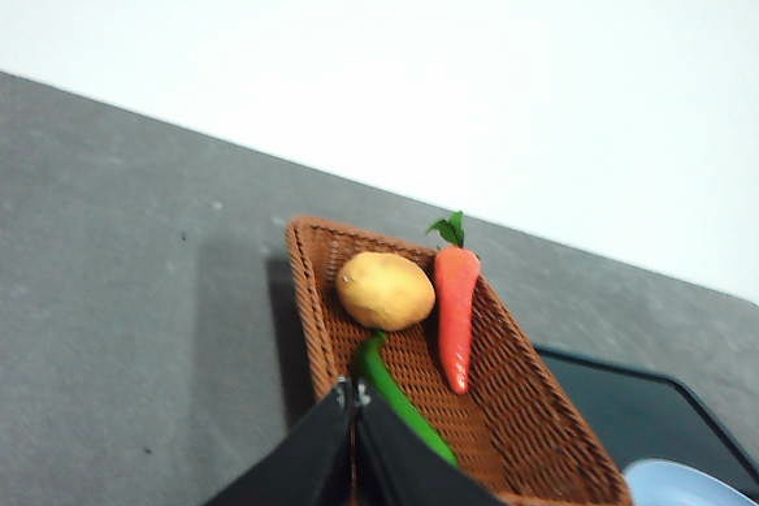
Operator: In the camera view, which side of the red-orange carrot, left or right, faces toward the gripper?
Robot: Left.
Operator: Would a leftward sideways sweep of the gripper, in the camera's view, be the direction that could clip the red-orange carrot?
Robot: No.
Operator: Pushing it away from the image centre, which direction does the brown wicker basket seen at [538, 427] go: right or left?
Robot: Right.
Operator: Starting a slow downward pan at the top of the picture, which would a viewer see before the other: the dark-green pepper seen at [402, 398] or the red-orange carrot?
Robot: The red-orange carrot.
